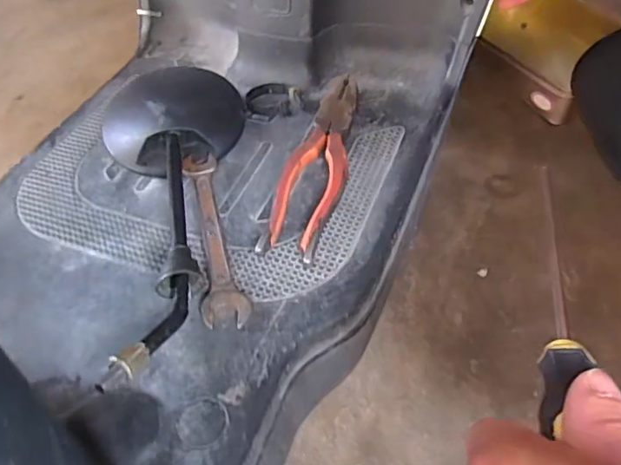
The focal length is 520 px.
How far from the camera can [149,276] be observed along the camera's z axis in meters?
0.329

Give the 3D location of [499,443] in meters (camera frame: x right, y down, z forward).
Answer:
(0.053, 0.059, 0.147)

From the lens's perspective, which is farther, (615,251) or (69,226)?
(615,251)

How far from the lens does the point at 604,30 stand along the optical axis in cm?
106.7

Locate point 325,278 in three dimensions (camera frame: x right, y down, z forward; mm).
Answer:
(9, 29, 330)

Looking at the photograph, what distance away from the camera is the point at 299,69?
452 millimetres

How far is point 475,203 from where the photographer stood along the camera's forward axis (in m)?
0.747

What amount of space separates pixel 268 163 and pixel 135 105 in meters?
0.112

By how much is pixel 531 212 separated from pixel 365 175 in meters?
0.441

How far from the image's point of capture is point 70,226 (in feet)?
1.183

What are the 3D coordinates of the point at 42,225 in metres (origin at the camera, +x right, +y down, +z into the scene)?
(-0.185, -0.005, 0.361)

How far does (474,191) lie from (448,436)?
0.347m

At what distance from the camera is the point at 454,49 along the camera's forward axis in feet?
1.437

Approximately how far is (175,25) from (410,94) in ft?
0.816

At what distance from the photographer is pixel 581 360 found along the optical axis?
20.8 cm

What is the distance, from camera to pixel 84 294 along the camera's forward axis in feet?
1.050

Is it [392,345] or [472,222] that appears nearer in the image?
[392,345]

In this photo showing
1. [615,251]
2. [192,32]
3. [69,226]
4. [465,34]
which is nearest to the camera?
[69,226]

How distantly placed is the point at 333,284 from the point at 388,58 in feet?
0.798

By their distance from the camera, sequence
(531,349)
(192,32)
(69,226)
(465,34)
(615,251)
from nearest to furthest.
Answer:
(69,226), (465,34), (192,32), (531,349), (615,251)

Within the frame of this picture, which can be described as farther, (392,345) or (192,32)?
(392,345)

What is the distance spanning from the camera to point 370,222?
356mm

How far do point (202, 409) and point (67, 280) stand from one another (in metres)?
0.127
